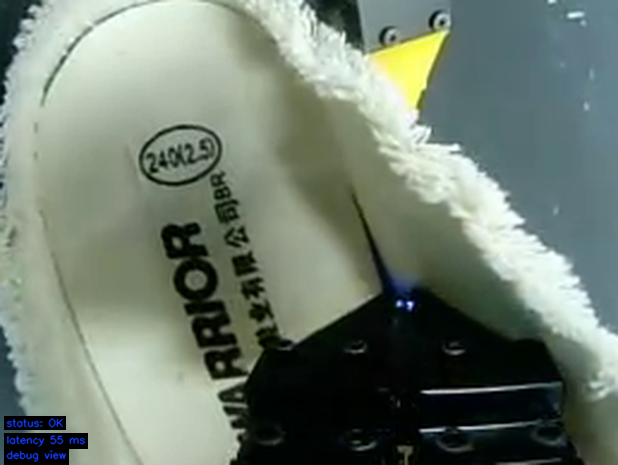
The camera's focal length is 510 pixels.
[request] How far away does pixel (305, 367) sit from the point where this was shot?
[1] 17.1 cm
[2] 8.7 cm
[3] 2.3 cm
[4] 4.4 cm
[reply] 2
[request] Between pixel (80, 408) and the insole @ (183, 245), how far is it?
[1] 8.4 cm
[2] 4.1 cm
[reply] 2
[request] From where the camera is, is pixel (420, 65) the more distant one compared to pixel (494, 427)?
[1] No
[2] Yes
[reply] 2
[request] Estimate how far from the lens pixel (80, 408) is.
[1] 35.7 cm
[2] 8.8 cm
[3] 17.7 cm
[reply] 2
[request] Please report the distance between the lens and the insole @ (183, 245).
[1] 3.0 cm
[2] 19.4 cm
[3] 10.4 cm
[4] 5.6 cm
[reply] 3
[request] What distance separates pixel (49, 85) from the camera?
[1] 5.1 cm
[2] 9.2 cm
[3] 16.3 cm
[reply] 2
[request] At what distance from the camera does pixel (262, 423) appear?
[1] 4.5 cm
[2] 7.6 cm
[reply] 2
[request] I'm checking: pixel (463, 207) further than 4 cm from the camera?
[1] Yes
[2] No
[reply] 1
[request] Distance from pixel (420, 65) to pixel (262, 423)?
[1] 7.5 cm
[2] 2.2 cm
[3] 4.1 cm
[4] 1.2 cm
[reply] 1
